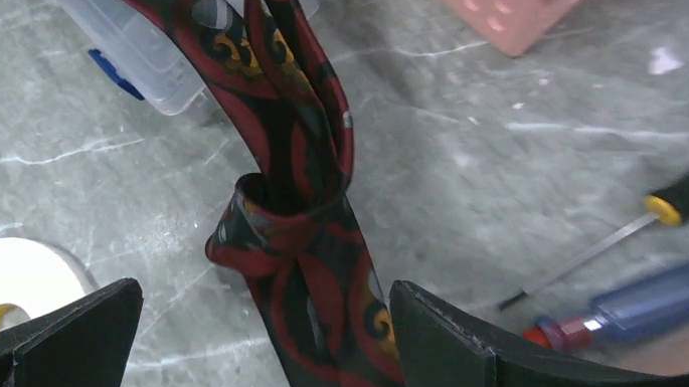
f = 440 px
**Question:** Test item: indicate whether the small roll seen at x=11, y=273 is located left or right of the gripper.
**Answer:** For the small roll seen at x=11, y=273, it's left.

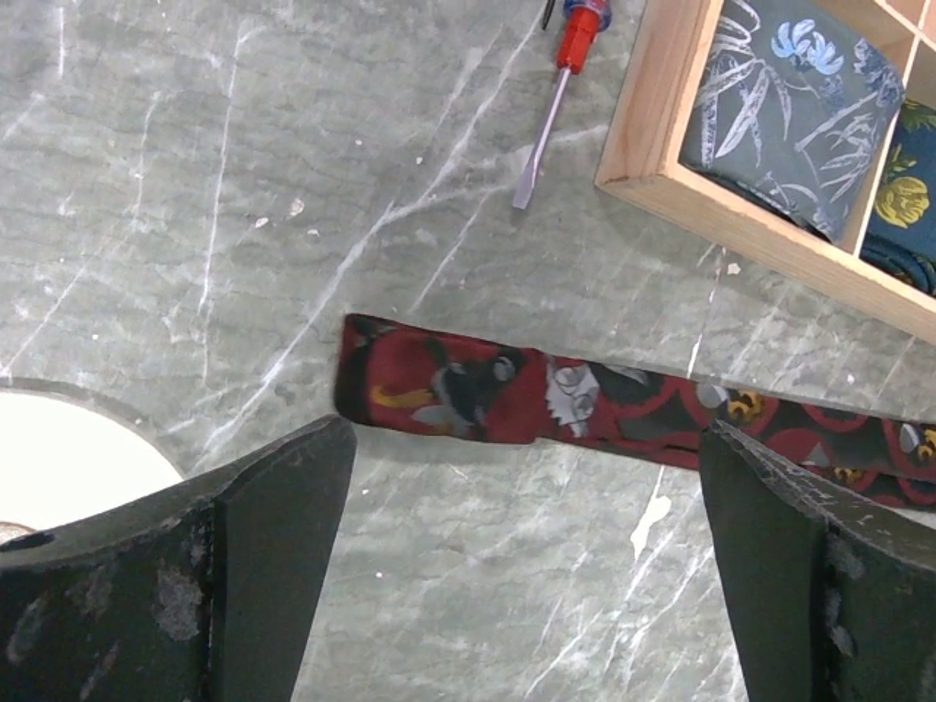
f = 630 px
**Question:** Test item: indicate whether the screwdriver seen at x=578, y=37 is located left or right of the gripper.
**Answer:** For the screwdriver seen at x=578, y=37, it's right.

